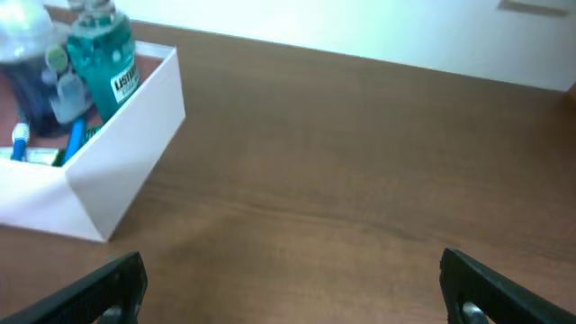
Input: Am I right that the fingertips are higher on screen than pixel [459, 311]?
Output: yes
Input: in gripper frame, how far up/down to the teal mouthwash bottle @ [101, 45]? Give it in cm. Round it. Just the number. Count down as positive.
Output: -6
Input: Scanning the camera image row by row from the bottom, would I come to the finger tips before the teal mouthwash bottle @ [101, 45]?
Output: yes
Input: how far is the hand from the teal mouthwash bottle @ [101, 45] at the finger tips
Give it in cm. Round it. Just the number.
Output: 25
